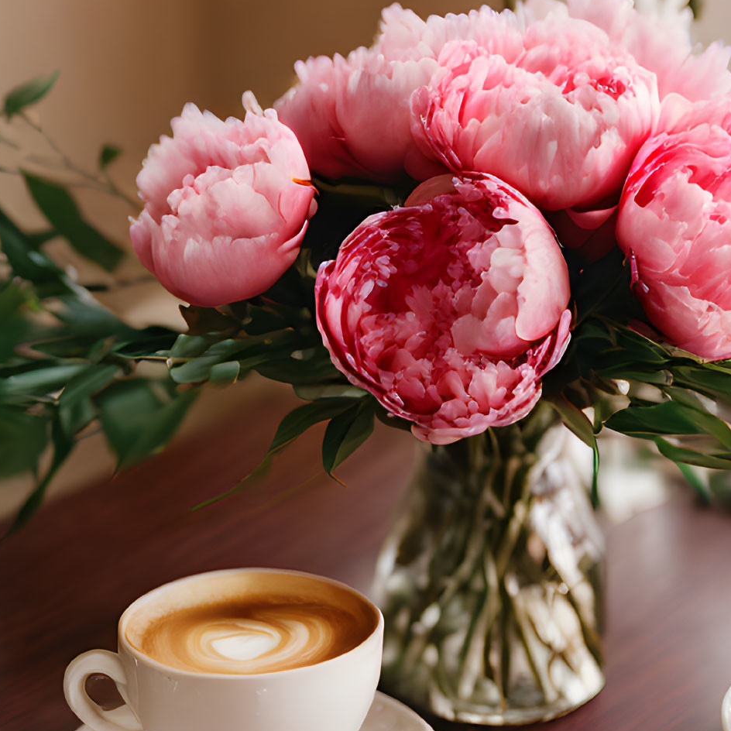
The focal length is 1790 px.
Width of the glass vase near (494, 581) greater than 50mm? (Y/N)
Y
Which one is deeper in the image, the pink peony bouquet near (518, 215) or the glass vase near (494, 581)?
glass vase
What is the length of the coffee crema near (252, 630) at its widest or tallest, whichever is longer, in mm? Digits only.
97
